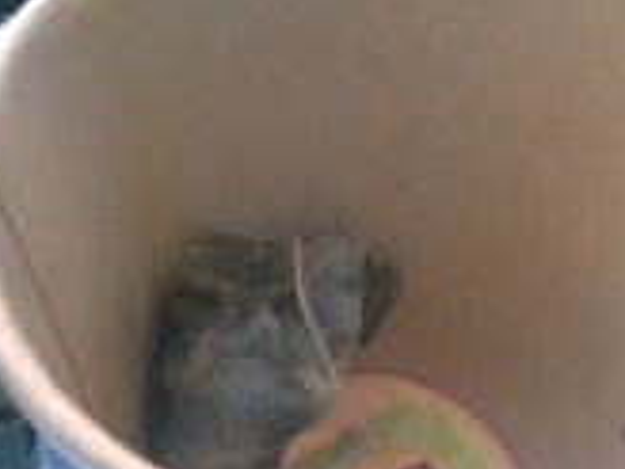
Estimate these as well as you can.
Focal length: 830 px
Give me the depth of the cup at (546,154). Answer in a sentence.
It's about 102mm away.
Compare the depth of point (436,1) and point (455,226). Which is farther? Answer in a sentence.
It's point (455,226).
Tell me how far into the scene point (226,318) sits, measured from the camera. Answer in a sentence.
The depth is 126mm.
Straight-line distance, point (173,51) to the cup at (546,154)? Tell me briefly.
About 46mm, straight-line.
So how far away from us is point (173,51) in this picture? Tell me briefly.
About 92mm from the camera.
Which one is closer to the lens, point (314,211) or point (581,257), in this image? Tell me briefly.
Should be point (581,257).
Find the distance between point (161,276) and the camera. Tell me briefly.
Maybe 119mm.
